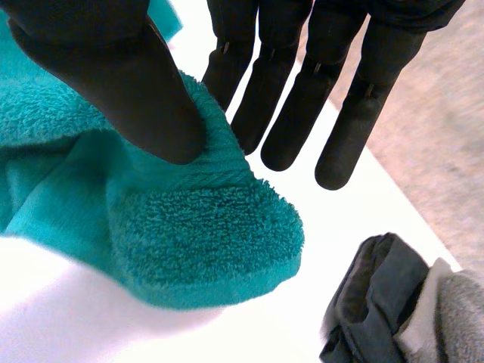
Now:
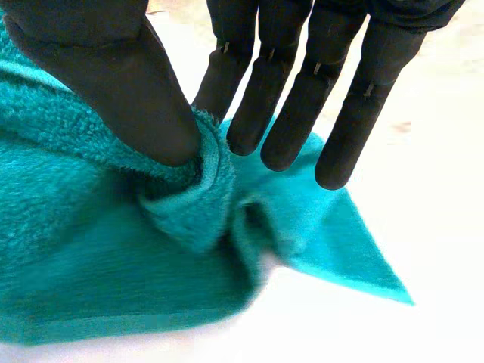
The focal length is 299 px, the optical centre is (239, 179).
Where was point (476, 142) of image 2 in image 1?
[423, 129]
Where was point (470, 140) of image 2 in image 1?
[418, 126]
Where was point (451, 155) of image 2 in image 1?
[401, 135]
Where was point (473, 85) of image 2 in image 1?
[434, 80]
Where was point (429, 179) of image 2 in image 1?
[379, 151]
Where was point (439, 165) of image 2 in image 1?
[390, 142]
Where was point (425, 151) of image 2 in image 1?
[382, 127]
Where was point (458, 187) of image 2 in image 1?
[398, 163]
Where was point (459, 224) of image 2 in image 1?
[381, 191]
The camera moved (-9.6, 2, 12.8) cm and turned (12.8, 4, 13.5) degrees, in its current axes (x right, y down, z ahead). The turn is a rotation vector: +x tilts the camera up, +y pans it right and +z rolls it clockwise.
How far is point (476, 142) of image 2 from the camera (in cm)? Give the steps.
In image 1: (423, 129)
Lens distortion: small
Without the rotation = (423, 129) rotated by (-12.8, -4, -13.5) degrees = (383, 160)
Parallax in x = 383 - 476 = -93 px
Pixels from centre = 383 - 239 = 144 px
Depth = (focal length * move right - pixels from centre * move ahead) / parallax = (299 * (-9.6) - 144 * 12.8) / (-93) = (-2870.4 - 1843.2) / (-93) = -4713.6 / (-93) = 50.7 cm
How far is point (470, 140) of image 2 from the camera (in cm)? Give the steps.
In image 1: (418, 126)
Lens distortion: small
Without the rotation = (418, 126) rotated by (-12.8, -4, -13.5) degrees = (378, 158)
Parallax in x = 378 - 470 = -92 px
Pixels from centre = 378 - 239 = 139 px
Depth = (focal length * move right - pixels from centre * move ahead) / parallax = (299 * (-9.6) - 139 * 12.8) / (-92) = (-2870.4 - 1779.2) / (-92) = -4649.6 / (-92) = 50.5 cm
